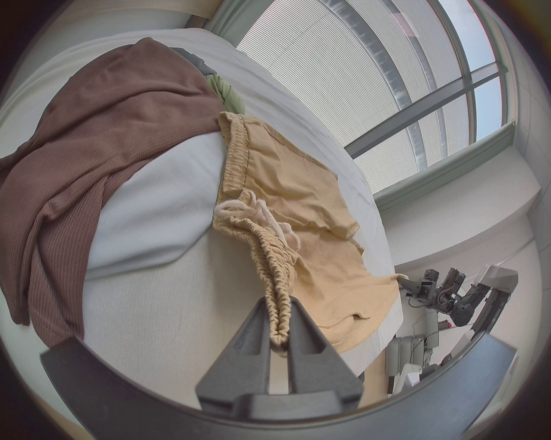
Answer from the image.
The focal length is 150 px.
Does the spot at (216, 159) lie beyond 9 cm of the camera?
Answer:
yes
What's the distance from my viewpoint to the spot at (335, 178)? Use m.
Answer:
0.500 m
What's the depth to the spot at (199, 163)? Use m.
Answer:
0.147 m
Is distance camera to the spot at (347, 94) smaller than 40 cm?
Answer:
no
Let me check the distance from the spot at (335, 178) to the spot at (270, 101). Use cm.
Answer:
35.7 cm
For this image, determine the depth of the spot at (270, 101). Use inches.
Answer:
17.0 in
